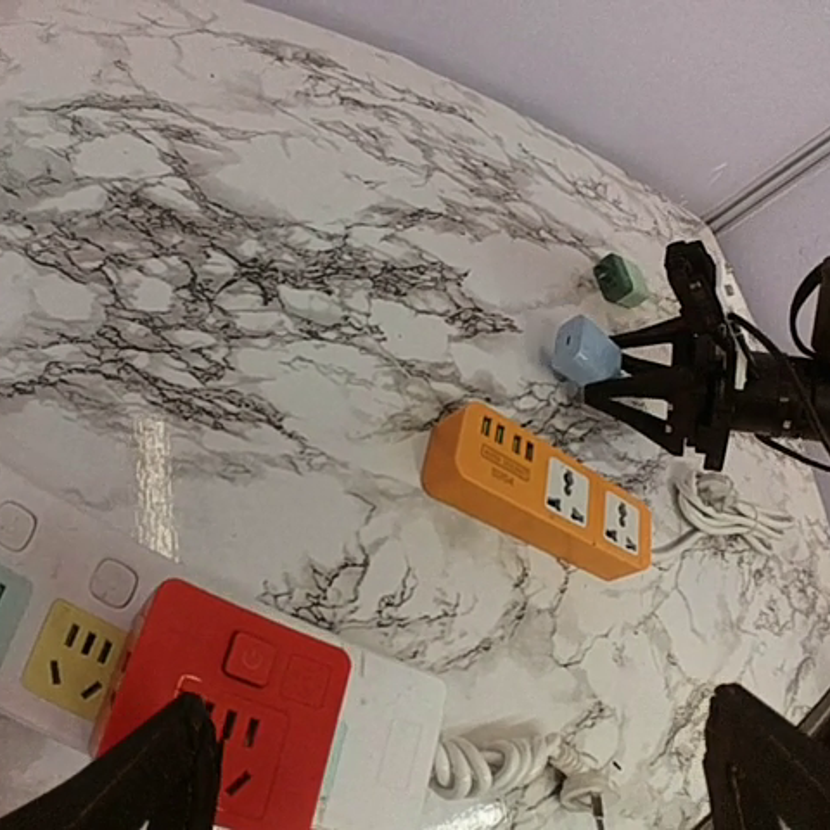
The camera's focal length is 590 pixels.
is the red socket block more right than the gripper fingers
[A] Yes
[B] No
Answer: B
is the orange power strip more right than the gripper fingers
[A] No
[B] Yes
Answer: B
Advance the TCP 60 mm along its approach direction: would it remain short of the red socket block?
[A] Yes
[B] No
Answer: B
